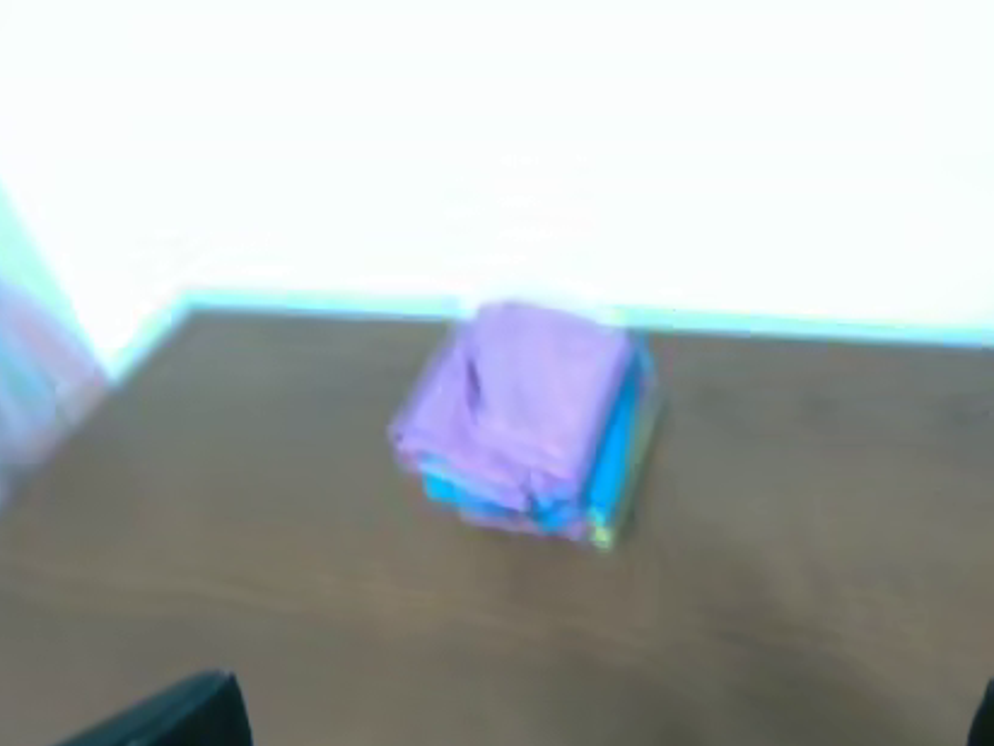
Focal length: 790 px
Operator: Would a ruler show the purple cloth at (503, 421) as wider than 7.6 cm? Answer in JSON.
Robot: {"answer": true}
